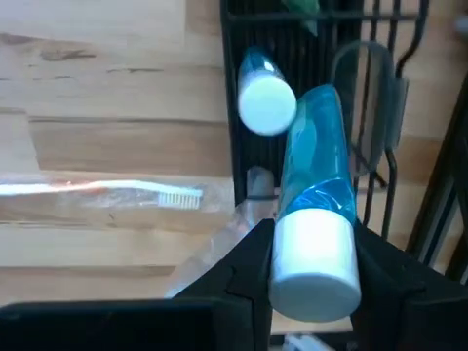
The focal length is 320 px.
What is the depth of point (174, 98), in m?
0.209
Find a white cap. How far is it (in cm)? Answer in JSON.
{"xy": [315, 295], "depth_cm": 7.6}
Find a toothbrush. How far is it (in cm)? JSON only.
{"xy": [178, 198], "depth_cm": 24.3}
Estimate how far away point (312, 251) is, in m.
0.077
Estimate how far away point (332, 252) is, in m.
0.078
